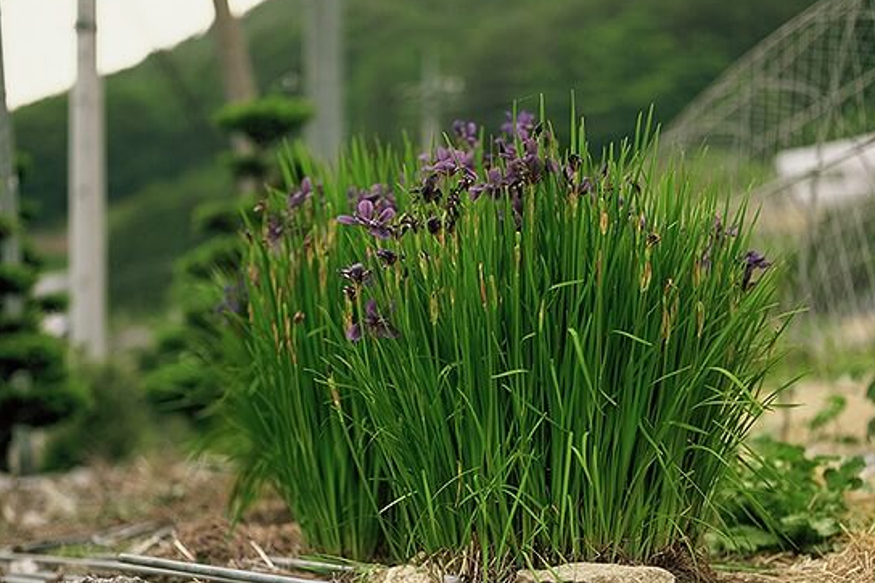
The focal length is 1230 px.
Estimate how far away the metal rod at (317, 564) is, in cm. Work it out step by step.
Edges: (270, 561), (354, 571)
Real span ~ 22.2 cm
Span in the image = sqrt((354 - 270)**2 + (571 - 561)**2) = 85 px
Depth = focal length * real span / span in the image = 1230 * 22.2 / 85 = 321.2 cm
